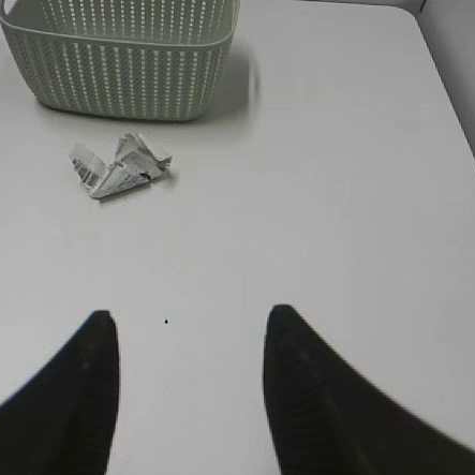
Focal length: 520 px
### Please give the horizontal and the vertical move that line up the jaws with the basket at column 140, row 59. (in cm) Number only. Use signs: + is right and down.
(-3.8, -2.6)

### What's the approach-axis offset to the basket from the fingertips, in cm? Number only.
36.2

